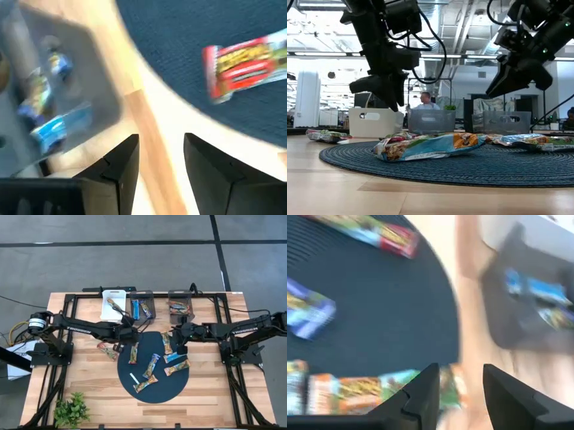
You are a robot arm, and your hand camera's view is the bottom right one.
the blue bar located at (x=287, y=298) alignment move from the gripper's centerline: 5.3 in to the left, then 0.9 in up
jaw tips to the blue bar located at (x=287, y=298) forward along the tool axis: 2.9 in
